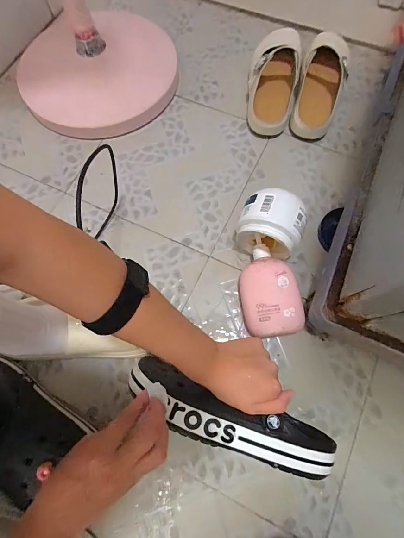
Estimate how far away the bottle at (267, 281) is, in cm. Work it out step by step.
Edge pixels: (258, 236), (278, 336)
True size across the line of sight ≈ 16.0 cm
Size in the image = sqrt((278 - 258)^2 + (336 - 236)^2) = 102 px
Focal length ≈ 290 px
Depth = focal length * true size / size in the image = 290 * 16.0 / 102 = 45.5 cm
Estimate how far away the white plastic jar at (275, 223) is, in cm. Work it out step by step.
Edge pixels: (273, 187), (273, 257)
True size across the line of sight ≈ 11.0 cm
Size in the image = 257 - 187 = 70 px
Depth = focal length * true size / size in the image = 290 * 11.0 / 70 = 45.6 cm
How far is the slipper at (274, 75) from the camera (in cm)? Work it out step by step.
Edge pixels: (285, 27), (260, 137)
True size across the line of sight ≈ 21.9 cm
Size in the image = sqrt((285 - 260)^2 + (137 - 27)^2) = 113 px
Depth = focal length * true size / size in the image = 290 * 21.9 / 113 = 56.2 cm
